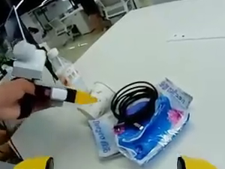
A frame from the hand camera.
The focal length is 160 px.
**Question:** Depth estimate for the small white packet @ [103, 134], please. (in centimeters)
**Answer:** 31.9 cm

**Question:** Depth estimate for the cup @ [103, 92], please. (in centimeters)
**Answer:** 37.1 cm

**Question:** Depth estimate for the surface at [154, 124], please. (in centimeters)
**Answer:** 27.3 cm

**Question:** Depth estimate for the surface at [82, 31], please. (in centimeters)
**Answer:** 445.5 cm

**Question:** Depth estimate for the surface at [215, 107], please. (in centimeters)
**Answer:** 26.1 cm

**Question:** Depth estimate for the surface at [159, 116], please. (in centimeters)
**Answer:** 27.7 cm

